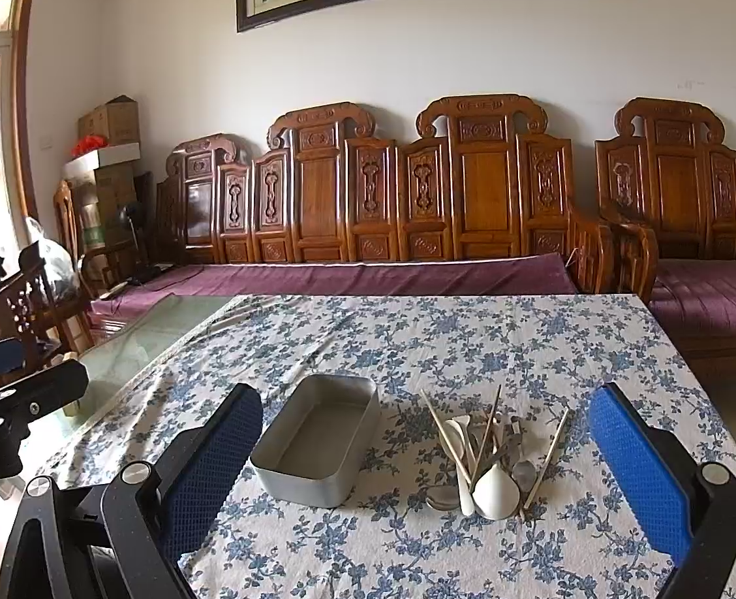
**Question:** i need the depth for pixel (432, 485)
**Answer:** Approximately 18 in

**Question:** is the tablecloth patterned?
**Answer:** Yes, it has a blue floral print on a pale background.

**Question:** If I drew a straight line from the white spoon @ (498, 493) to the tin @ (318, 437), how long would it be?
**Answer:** Approximately 11 in

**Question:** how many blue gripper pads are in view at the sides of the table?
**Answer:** two blue pads

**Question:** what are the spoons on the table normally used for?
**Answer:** They're normally used for eating, serving or stirring food.

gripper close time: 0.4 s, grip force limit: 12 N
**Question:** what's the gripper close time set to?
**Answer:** The gripper close time is 0.4 s.

